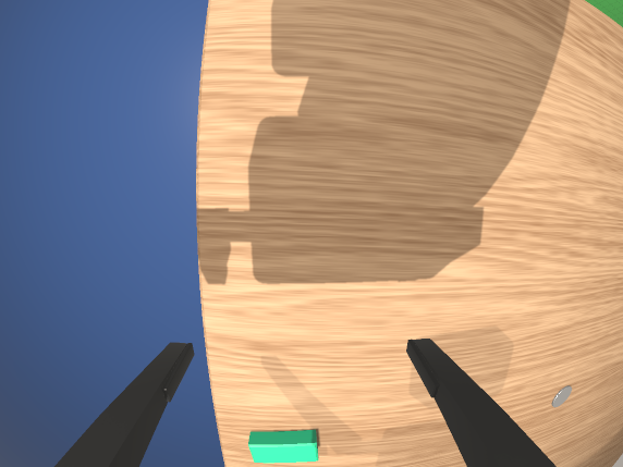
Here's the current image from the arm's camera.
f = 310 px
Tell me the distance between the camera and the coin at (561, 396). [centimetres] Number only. 18.6
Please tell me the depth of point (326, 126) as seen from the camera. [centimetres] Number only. 13.4
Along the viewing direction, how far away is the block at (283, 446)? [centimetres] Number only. 16.1
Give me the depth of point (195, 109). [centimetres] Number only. 96.4
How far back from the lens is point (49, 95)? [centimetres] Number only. 89.8
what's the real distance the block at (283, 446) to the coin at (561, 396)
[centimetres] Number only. 24.7
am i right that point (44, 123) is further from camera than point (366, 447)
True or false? True
